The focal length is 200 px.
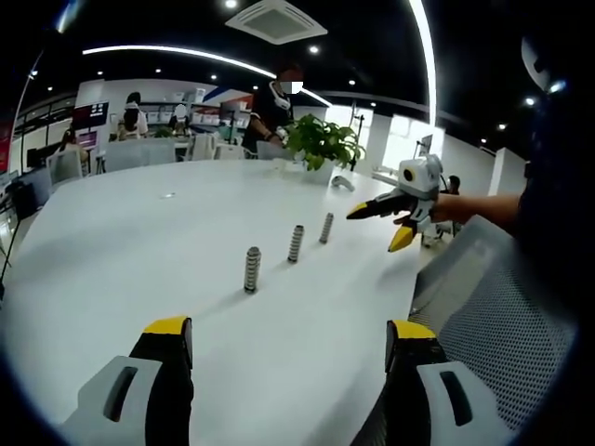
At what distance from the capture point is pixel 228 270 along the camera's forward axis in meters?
0.24

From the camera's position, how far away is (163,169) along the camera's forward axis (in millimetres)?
751

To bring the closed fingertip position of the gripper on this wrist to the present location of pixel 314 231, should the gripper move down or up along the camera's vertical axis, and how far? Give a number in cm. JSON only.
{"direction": "up", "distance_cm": 5.6}

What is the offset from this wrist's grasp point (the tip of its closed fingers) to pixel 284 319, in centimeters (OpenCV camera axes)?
(-1.4, 3.5, 7.6)

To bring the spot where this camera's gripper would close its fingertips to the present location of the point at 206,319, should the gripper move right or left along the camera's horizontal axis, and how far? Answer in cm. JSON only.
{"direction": "left", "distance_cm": 9.0}

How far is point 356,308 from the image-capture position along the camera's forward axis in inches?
8.80

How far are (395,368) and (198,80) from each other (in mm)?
5464

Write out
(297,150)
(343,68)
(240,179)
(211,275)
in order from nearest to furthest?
(211,275) < (240,179) < (297,150) < (343,68)

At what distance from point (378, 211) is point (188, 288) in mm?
324

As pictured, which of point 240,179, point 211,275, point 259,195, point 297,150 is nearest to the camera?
point 211,275

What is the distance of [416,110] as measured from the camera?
10.920ft

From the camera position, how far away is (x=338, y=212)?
1.848 feet

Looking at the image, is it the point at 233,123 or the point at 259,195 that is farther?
the point at 233,123

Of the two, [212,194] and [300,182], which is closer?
[212,194]

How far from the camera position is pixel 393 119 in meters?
3.87

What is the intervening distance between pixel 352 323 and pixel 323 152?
0.78 meters

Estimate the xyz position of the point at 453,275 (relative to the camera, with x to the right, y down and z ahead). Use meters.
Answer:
(0.257, 0.073, 0.233)

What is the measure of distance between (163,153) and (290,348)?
1282 mm

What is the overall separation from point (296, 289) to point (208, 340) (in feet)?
0.41

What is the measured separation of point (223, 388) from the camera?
0.358 feet

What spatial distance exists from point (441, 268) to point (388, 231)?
0.23 meters

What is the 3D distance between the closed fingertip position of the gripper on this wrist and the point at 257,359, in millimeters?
70

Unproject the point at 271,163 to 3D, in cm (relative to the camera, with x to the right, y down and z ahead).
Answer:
(-14.9, -45.4, 128.7)

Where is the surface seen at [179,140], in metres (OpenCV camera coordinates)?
(-1.663, -1.312, 2.312)

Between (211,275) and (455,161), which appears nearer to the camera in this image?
(211,275)

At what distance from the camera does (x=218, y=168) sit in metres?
0.89

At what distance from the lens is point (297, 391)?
4.71 inches
